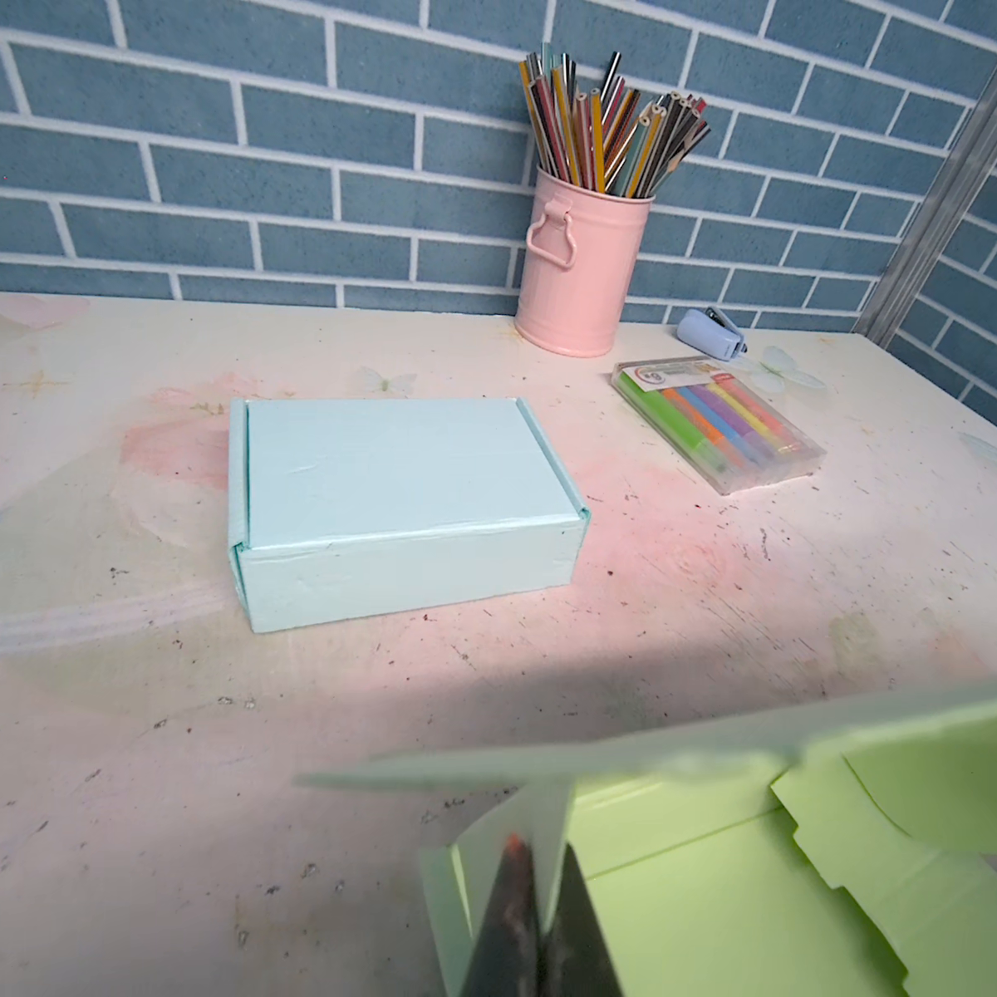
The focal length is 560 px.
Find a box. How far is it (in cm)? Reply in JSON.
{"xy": [409, 503], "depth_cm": 24.8}
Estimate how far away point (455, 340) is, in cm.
46.4
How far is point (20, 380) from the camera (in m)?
0.33
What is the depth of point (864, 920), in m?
0.20
